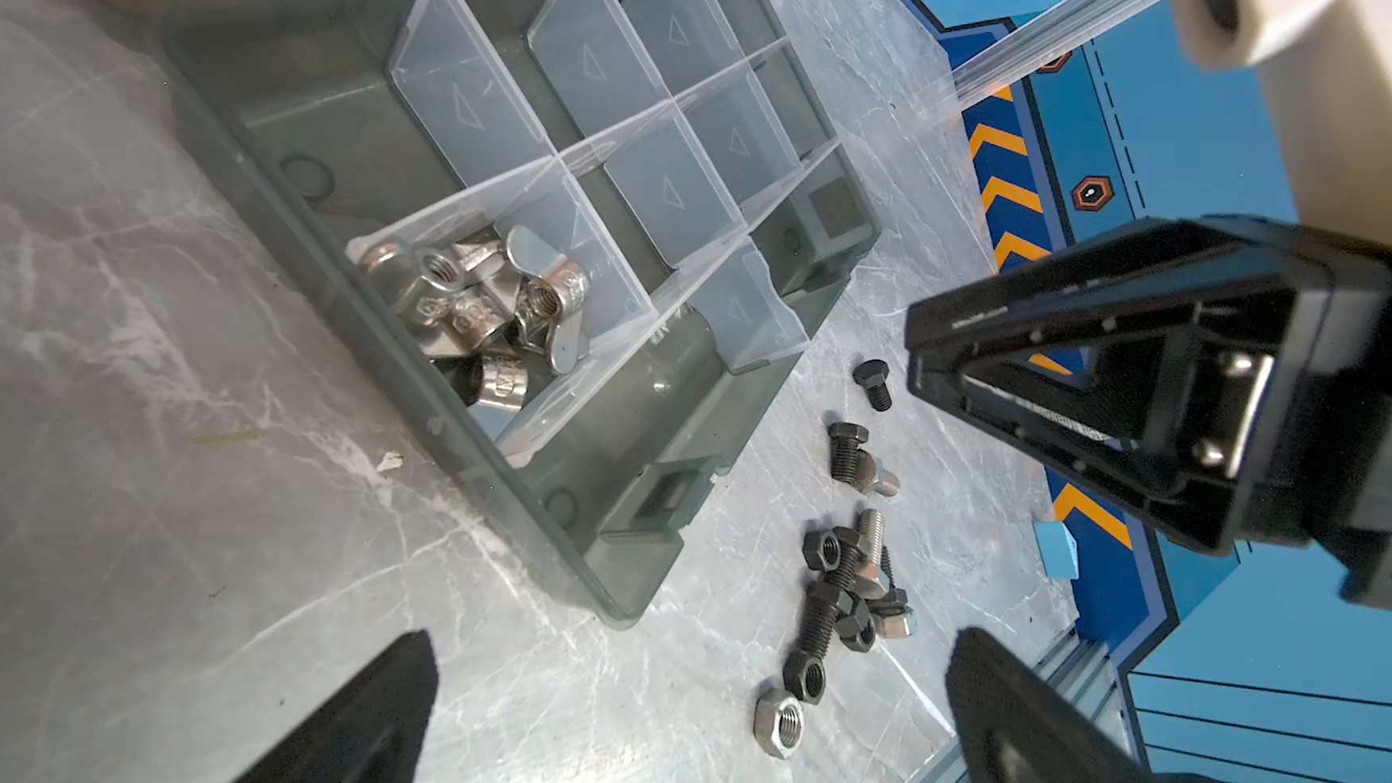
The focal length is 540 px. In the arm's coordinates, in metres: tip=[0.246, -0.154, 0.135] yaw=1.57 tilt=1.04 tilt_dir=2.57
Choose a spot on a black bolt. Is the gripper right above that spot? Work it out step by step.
Black bolt: at (850, 435)
Where the gripper would land: (438, 619)
Error right in the image: about 0.230 m
Error up in the image: about 0.087 m
Image right, in the arm's axes = (cos(yaw), sin(yaw)) = (cos(1.57), sin(1.57)) = (0.001, 1.000)
Image up, in the arm's axes = (-sin(yaw), cos(yaw)) = (-1.000, 0.001)
Move = error right * image right + error up * image up = 0.230 * (0.001, 1.000) + 0.087 * (-1.000, 0.001) = (-0.087, 0.230) m
Target = tip + move = (0.246, -0.154) + (-0.087, 0.230) = (0.159, 0.076) m
Length of the move = sqrt((-0.087)^2 + 0.230^2) = 0.246 m
Lined up (within 0.02 m)? 0.246 >= 0.02, so no
